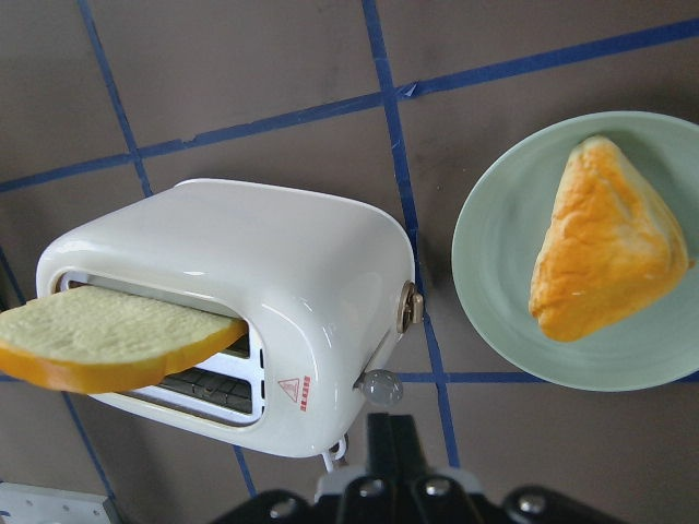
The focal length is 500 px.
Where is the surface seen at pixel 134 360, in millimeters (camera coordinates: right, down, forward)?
(-110, 51, 250)

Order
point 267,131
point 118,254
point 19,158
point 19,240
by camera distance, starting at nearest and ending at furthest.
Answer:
1. point 118,254
2. point 267,131
3. point 19,158
4. point 19,240

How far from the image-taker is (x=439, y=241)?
1.301 feet

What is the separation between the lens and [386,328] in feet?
1.167

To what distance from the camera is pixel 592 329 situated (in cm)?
34.9

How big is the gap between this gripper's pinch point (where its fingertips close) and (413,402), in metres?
0.314

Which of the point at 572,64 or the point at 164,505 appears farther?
the point at 164,505

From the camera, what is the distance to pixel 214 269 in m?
0.284

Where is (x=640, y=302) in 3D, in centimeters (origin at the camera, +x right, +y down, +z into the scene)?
(18.4, 2.9, 32.5)

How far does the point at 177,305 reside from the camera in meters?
0.301

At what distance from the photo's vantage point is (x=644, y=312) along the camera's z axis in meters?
0.356

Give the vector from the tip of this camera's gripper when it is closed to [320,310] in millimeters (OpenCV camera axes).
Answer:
(-30, -31, 120)

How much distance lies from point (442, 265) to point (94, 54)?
1.144 feet

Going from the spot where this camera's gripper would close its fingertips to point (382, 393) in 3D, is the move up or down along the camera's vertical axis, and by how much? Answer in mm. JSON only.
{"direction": "down", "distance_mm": 22}

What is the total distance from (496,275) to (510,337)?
5.0 cm

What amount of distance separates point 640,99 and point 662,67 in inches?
0.84

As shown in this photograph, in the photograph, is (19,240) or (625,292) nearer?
(625,292)

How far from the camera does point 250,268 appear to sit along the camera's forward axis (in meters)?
0.280

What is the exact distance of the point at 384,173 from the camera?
390 millimetres

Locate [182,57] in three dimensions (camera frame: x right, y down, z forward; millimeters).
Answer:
(-140, -163, 408)

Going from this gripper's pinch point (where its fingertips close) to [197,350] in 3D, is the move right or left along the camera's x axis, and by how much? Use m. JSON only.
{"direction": "left", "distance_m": 0.096}

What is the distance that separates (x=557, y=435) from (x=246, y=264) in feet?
1.014

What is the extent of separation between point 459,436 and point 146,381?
303 millimetres

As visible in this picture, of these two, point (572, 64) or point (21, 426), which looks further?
point (21, 426)

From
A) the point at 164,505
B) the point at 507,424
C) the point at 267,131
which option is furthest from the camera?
the point at 164,505

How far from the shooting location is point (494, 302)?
1.274 feet

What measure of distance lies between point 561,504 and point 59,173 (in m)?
0.538
